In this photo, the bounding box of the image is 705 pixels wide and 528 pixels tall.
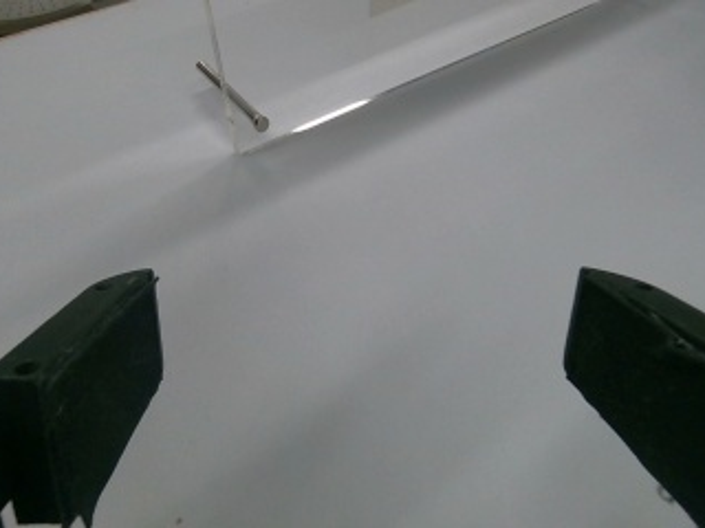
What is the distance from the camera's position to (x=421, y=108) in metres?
0.27

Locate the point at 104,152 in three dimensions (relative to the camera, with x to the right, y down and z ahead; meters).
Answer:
(-0.130, -0.058, 0.240)

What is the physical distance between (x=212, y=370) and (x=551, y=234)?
0.496ft

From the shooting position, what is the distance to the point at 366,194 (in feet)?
0.73

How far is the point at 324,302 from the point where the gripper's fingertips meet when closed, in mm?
74

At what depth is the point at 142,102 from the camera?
26.9cm

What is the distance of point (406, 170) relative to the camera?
0.24 m

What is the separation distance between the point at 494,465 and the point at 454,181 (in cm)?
12.9

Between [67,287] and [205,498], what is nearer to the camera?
[205,498]

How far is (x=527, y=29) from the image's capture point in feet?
1.06

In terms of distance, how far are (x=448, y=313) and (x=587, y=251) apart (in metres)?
0.07

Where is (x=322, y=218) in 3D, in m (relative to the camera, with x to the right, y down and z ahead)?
(-0.014, -0.020, 0.214)

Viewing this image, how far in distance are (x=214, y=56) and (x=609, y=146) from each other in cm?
23.3

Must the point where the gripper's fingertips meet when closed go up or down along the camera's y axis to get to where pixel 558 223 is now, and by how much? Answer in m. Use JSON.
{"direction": "up", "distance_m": 0.025}

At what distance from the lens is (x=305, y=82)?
0.28 metres

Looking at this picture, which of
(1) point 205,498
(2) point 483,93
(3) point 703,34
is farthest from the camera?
(3) point 703,34

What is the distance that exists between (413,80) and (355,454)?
0.22 meters

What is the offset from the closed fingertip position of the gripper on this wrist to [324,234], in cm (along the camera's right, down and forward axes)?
(-1.2, -2.0, 9.4)

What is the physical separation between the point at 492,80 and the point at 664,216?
12.1 centimetres

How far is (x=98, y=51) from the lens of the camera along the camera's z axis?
30.5 cm

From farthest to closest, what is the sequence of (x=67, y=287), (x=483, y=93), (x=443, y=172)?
1. (x=483, y=93)
2. (x=443, y=172)
3. (x=67, y=287)

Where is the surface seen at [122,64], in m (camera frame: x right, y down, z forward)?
(-0.148, -0.128, 0.294)

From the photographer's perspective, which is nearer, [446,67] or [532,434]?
[532,434]

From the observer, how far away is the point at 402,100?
27.2 centimetres

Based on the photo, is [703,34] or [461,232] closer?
[461,232]

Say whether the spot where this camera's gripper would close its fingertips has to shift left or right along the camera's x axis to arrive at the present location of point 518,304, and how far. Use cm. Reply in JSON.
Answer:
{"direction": "right", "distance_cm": 6.4}

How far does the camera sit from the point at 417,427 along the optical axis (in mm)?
158
